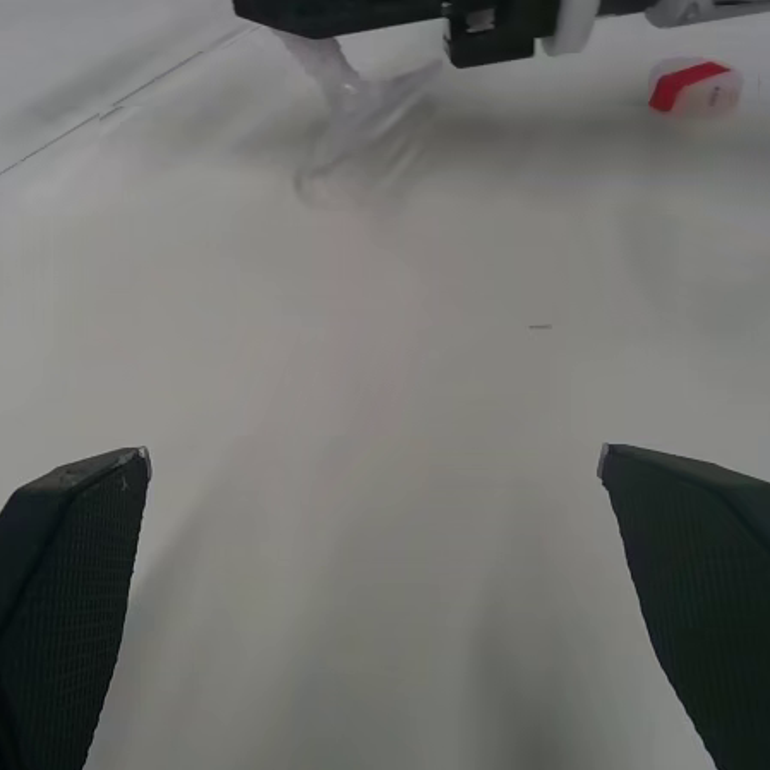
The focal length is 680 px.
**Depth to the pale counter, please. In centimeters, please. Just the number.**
15.5

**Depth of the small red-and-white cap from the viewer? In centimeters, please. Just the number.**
29.7

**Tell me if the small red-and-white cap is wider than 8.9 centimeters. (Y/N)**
N

